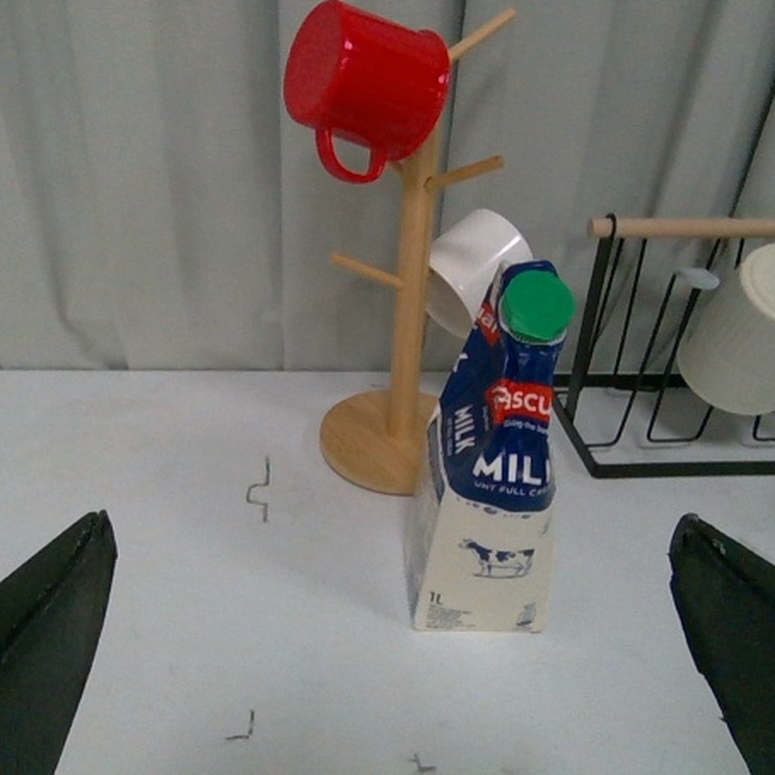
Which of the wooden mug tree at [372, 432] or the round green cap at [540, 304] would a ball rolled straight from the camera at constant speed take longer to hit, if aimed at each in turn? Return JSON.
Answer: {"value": "the wooden mug tree"}
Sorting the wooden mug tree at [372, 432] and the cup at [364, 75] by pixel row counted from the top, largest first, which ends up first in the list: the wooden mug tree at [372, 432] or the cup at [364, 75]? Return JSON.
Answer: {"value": "the wooden mug tree"}
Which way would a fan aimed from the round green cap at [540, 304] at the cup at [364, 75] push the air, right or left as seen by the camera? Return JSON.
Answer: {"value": "left"}
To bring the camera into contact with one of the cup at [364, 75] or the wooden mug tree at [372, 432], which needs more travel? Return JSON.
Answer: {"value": "the wooden mug tree"}
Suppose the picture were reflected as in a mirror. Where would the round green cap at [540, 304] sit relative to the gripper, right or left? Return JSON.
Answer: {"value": "left"}
